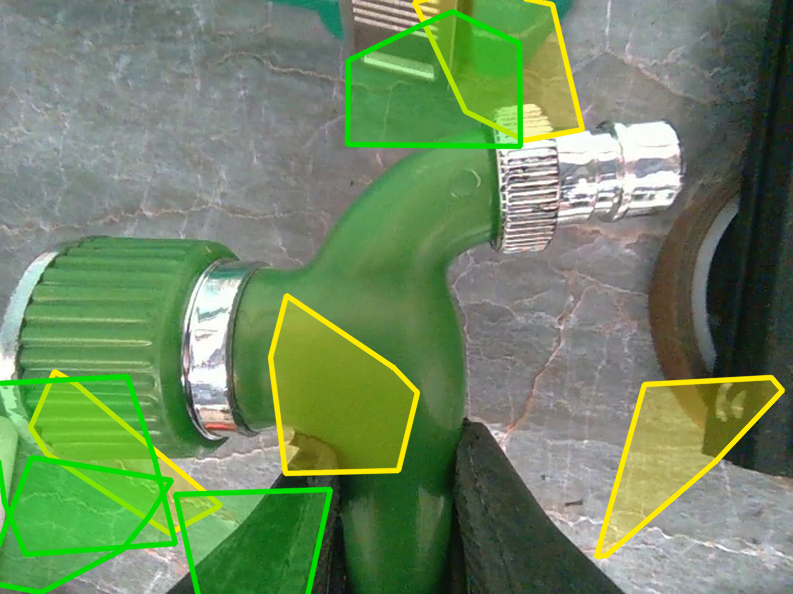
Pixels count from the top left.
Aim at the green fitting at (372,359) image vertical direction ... up
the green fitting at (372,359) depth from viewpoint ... 7.7 cm
